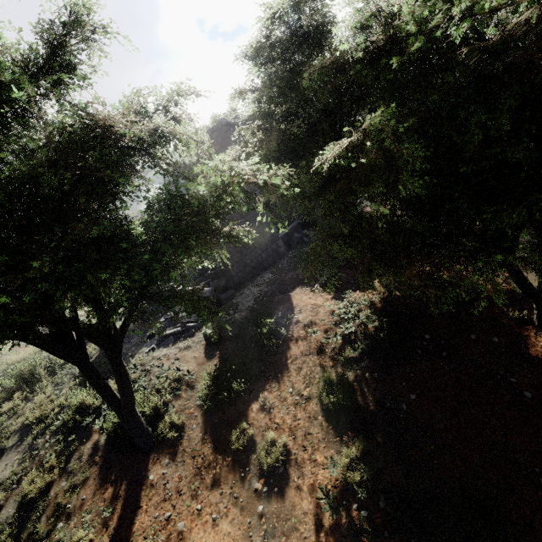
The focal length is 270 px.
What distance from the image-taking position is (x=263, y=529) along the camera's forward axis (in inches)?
192

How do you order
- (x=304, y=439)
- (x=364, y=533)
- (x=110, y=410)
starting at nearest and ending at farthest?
(x=364, y=533) → (x=304, y=439) → (x=110, y=410)

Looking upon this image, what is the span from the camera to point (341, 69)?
6.21 m

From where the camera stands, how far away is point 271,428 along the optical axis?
6.36 metres

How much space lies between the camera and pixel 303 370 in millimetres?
7316

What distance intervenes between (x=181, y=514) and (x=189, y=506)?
0.60 ft

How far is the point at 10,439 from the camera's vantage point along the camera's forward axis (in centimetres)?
820

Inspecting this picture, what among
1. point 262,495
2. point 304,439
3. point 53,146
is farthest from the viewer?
point 304,439

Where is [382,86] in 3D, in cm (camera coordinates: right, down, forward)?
(187, -309, 454)

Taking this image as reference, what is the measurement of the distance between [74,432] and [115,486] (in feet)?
8.12

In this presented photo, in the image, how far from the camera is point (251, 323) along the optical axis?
30.4 feet

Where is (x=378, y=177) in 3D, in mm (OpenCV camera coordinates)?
(1370, -1196, 3465)

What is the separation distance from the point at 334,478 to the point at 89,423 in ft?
22.7

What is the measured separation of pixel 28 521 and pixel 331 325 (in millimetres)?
8512

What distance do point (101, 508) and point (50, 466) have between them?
2.16 meters

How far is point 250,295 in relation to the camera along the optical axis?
452 inches

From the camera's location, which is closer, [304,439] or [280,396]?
[304,439]

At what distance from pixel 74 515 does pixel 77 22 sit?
9.81 metres

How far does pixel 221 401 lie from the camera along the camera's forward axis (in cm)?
720

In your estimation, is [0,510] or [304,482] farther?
[0,510]

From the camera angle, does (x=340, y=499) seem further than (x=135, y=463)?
No

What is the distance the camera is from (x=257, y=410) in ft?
22.4

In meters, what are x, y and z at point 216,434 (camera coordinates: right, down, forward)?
(-1.32, 3.93, 6.53)
